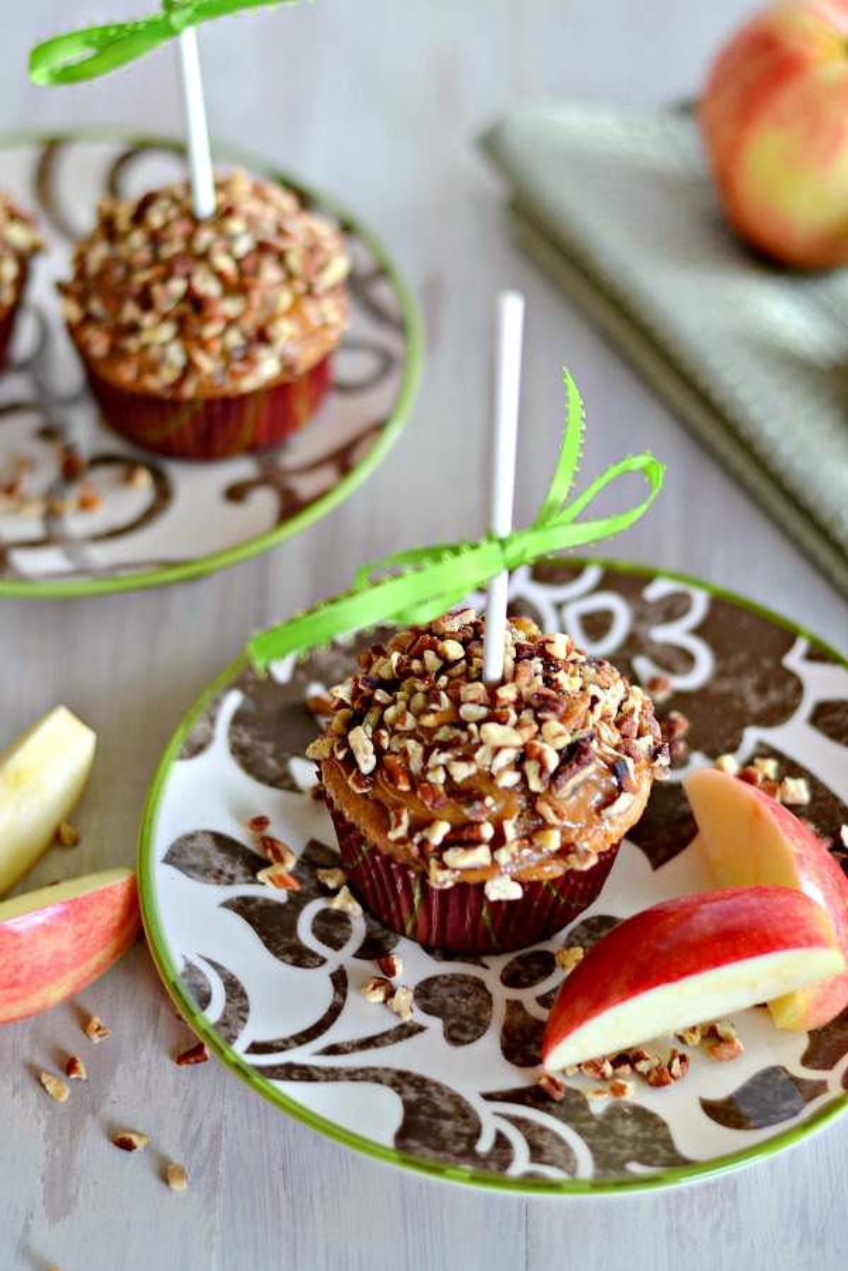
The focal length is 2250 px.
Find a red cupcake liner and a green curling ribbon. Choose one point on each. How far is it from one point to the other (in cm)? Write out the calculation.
Red cupcake liner: pixel (462, 900), depth: about 47.6 cm
Green curling ribbon: pixel (462, 559), depth: about 44.8 cm
Difference in the image plane: about 7.1 cm
Depth difference = 47.6 - 44.8 = 2.8 cm
Distance = sqrt(difference in the image plane^2 + depth difference^2) = sqrt(7.1^2 + 2.8^2) = 7.6 cm
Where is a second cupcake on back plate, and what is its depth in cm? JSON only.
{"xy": [209, 315], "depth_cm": 57.5}
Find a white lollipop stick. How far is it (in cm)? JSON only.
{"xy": [503, 466], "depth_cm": 44.0}
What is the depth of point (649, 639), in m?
0.55
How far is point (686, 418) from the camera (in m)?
0.64
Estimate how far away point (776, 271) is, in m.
0.68
